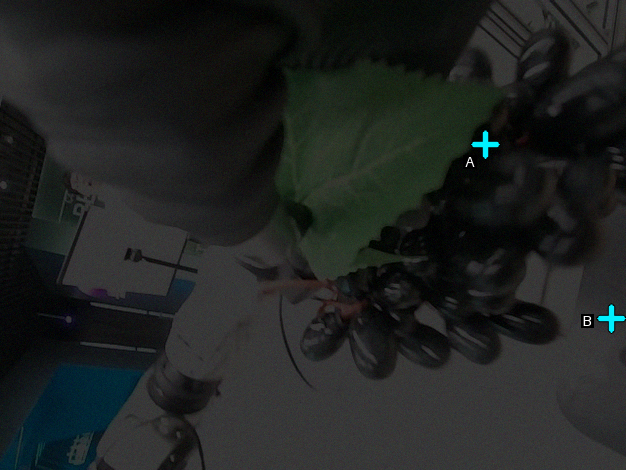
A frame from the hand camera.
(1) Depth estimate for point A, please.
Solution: 10.1 cm
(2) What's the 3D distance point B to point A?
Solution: 46.5 cm
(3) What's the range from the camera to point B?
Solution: 39.4 cm
